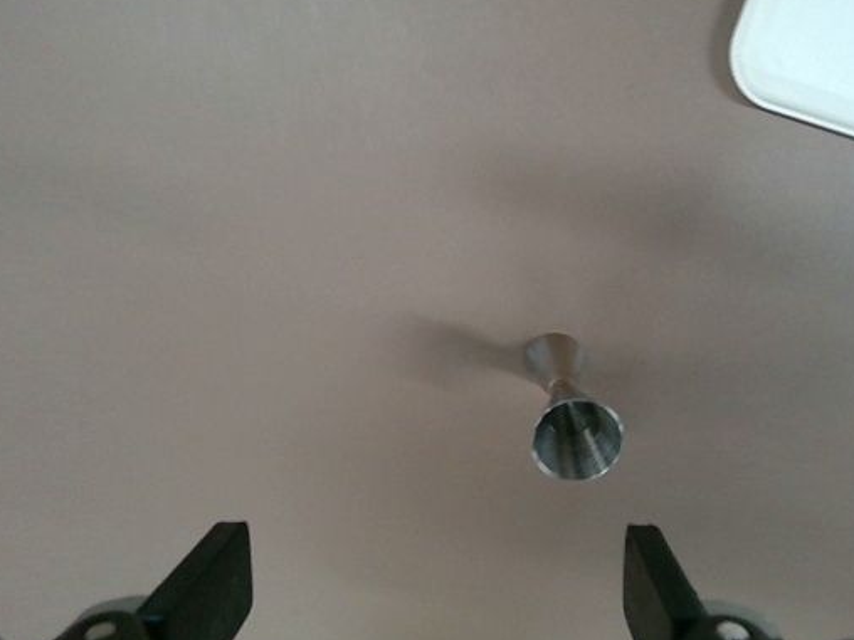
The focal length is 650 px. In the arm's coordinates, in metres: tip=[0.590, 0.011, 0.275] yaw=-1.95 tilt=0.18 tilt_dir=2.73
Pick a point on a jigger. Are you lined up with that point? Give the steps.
Jigger: at (572, 420)
Spot straight below the gripper: (463, 299)
Offset right in the image ≈ 0.062 m
Offset up in the image ≈ -0.054 m
Image right, in the arm's axes = (cos(yaw), sin(yaw)) = (cos(-1.95), sin(-1.95)) = (-0.370, -0.929)
Image up, in the arm's axes = (-sin(yaw), cos(yaw)) = (0.929, -0.370)
Move = offset right × image right + offset up × image up = 0.062 × (-0.370, -0.929) + (-0.054) × (0.929, -0.370) = (-0.073, -0.038) m
New position = tip + move = (0.590, 0.011) + (-0.073, -0.038) = (0.517, -0.027) m
Length of the move = √((-0.073)² + (-0.038)²) = 0.082 m
Lined up (within 0.02 m)? 0.082 ≥ 0.02, so no
